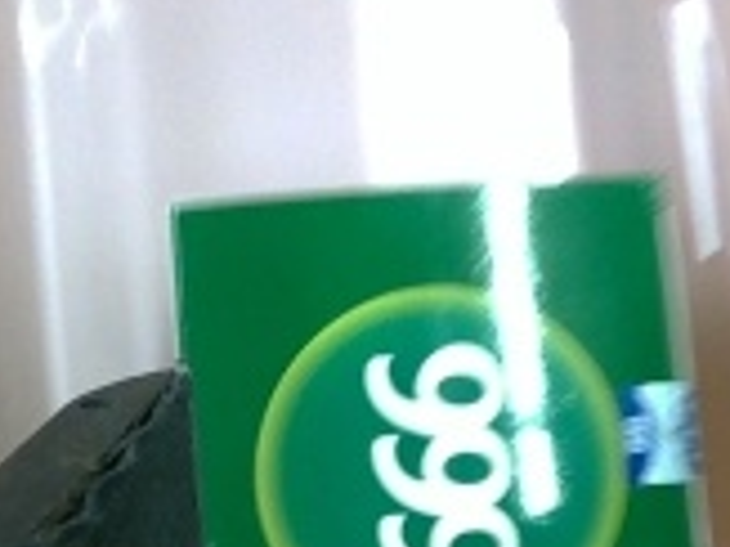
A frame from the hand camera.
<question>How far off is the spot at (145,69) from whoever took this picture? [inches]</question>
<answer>The camera is separated from the spot at (145,69) by 9.3 inches.</answer>
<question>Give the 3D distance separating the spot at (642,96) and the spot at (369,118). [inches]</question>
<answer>The direct distance between the spot at (642,96) and the spot at (369,118) works out to 2.6 inches.</answer>
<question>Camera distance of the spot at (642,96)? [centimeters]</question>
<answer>The spot at (642,96) is at a depth of 23.5 centimeters.</answer>
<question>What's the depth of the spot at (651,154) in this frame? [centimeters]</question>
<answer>From where the picture was taken, the spot at (651,154) is about 23.3 centimeters away.</answer>
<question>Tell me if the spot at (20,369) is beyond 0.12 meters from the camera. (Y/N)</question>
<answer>Y</answer>
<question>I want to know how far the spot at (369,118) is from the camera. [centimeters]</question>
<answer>The distance from the camera to the spot at (369,118) is 23.5 centimeters.</answer>
